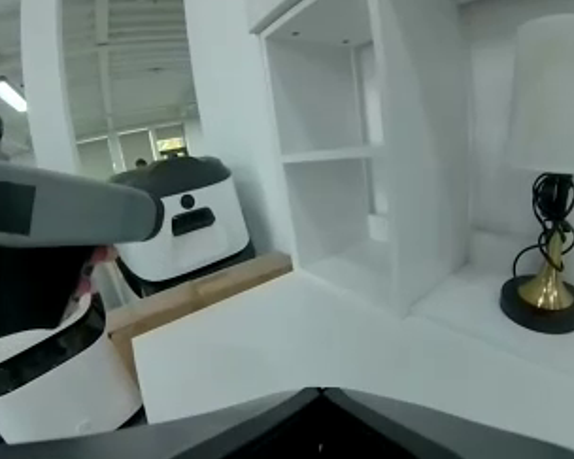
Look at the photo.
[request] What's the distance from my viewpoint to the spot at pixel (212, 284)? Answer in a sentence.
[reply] The distance from the camera to the spot at pixel (212, 284) is 867 millimetres.
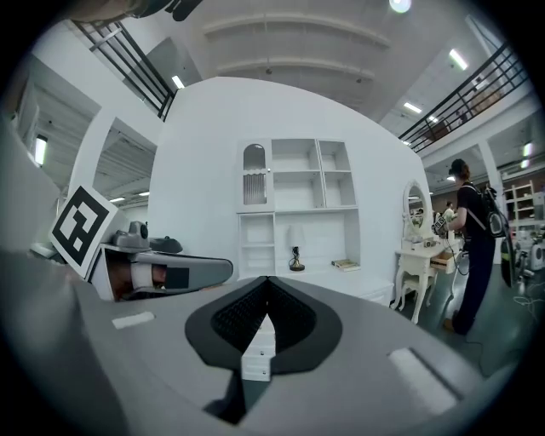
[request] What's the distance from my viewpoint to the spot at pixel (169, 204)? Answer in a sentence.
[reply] The distance from the camera to the spot at pixel (169, 204) is 1289 millimetres.
